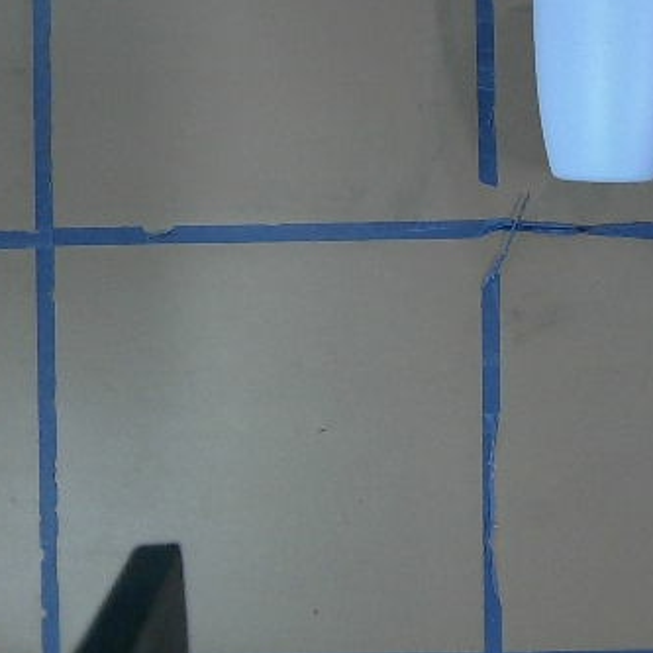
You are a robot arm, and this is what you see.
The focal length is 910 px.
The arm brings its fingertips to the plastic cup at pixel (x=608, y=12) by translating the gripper 9 cm right, 13 cm up and 29 cm forward.
